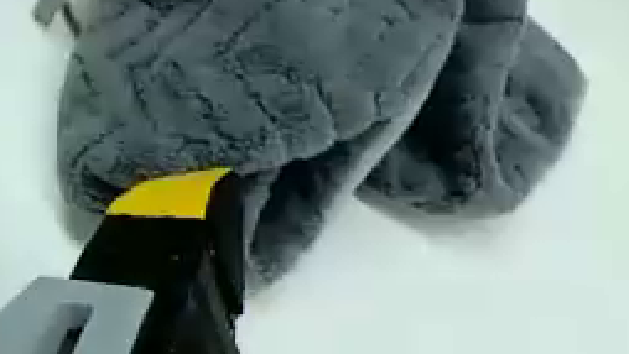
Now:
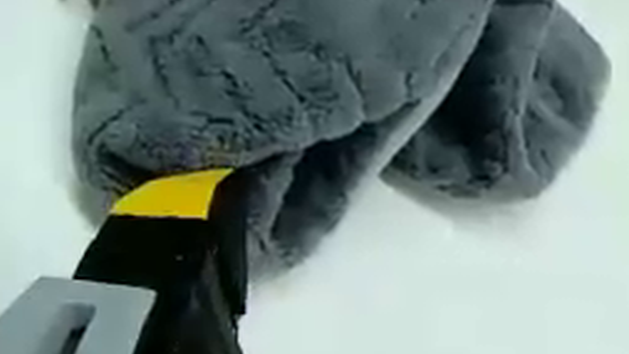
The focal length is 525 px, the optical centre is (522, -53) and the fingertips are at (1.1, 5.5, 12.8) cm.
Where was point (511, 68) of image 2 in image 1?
[480, 86]
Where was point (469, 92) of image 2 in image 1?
[440, 110]
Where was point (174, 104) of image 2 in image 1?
[153, 127]
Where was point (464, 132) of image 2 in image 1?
[435, 149]
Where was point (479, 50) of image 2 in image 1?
[448, 69]
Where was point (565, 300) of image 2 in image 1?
[544, 312]
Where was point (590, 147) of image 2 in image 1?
[567, 161]
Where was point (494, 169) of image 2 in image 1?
[468, 185]
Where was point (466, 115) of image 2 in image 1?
[437, 132]
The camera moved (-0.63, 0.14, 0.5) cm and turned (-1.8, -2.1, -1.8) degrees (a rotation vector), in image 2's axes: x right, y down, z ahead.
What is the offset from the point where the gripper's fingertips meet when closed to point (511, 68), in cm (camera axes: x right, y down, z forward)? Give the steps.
Match in image 1: (480, 86)
Lens distortion: too large to triangulate
Depth by eye ≈ 20.2 cm
Right of the camera = (x − centre x) × depth / focal length = (511 − 522) × 20.2 / 525 = -0.4 cm
Down from the camera = (y − centre y) × depth / focal length = (68 − (-53)) × 20.2 / 525 = 4.7 cm
Offset = (right, down, depth) − fingertips = (-0.4, 4.7, 20.2) − (1.1, 5.5, 12.8) = (-1.5, -0.8, 7.4) cm
Between the fingers? no
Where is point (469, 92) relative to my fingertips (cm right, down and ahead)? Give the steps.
Match in image 1: (440, 110)
Lens distortion: too large to triangulate
Depth by eye ≈ 19.8 cm
Right of the camera ≈ -2.1 cm
Down from the camera ≈ 5.7 cm
Offset = (right, down, depth) − fingertips = (-2.1, 5.7, 19.8) − (1.1, 5.5, 12.8) = (-3.2, 0.2, 7.0) cm
Between the fingers? no
